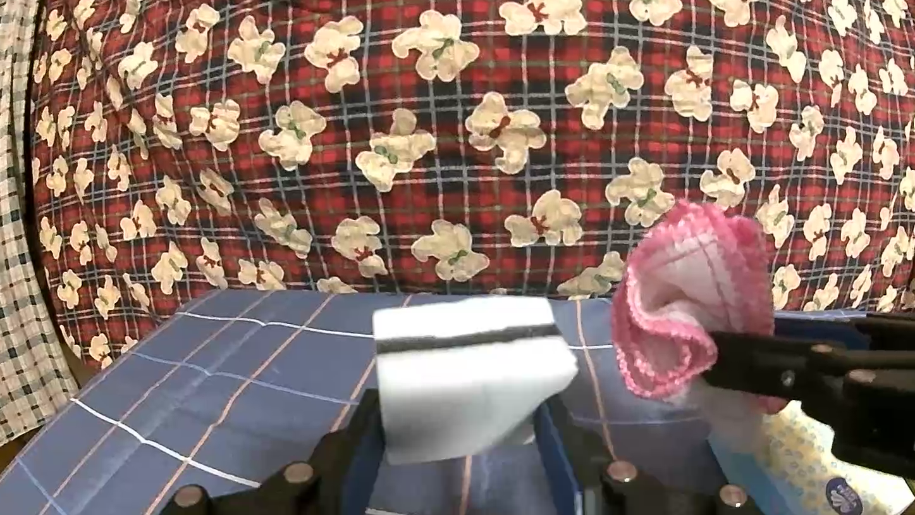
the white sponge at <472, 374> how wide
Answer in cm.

About 5.1 centimeters across.

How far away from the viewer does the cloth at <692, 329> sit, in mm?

Close to 104 millimeters.

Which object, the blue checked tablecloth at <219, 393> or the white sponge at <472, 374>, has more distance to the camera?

It's the blue checked tablecloth.

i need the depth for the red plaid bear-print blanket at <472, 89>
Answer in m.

0.304 meters or so.

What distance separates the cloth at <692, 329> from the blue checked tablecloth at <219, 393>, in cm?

It comes to 30.6 centimeters.

